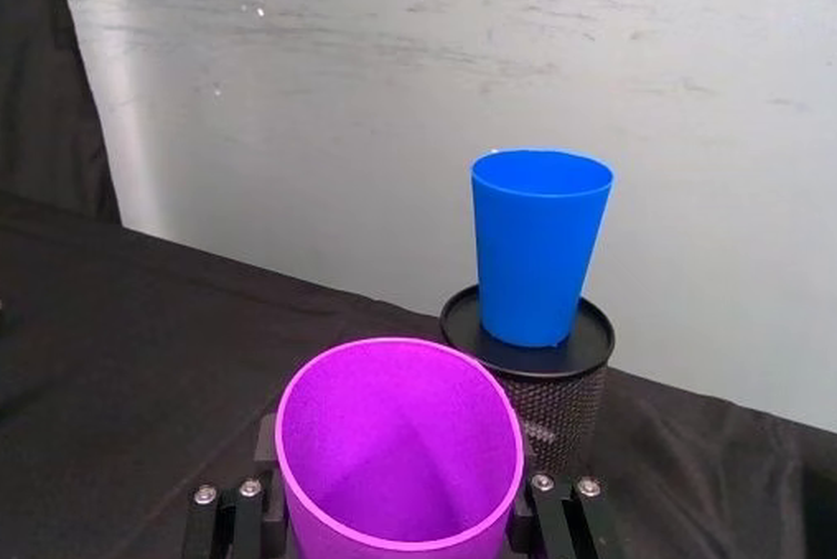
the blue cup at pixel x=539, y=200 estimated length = 0.096 metres
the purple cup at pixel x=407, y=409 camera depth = 0.161 metres
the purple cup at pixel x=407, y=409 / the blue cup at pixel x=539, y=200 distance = 0.139 metres
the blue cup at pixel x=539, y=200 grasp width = 0.051 metres
